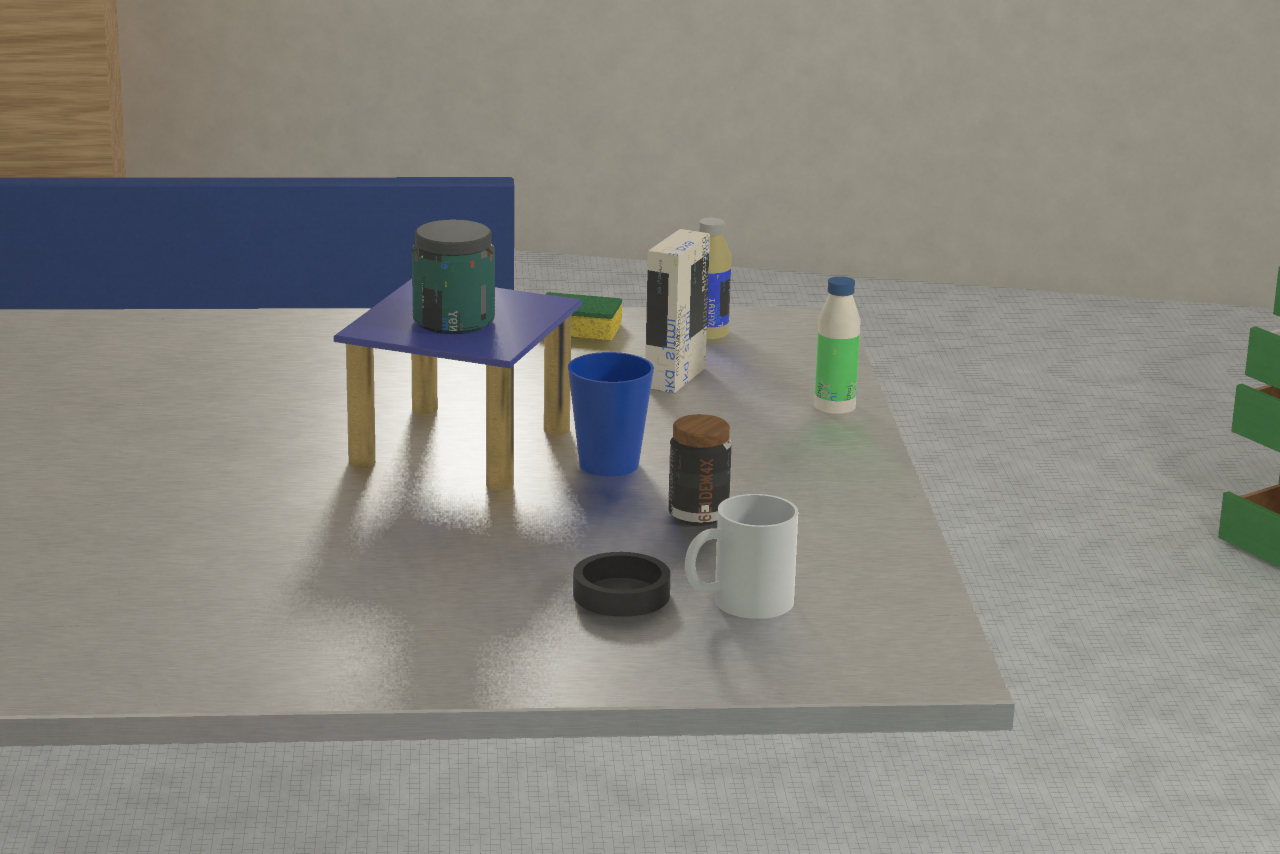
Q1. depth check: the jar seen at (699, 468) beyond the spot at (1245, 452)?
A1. No

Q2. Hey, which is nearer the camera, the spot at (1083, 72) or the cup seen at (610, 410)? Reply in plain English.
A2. The cup seen at (610, 410) is nearer the lens.

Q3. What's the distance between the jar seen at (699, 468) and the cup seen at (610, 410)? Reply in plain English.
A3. 0.5 feet or so.

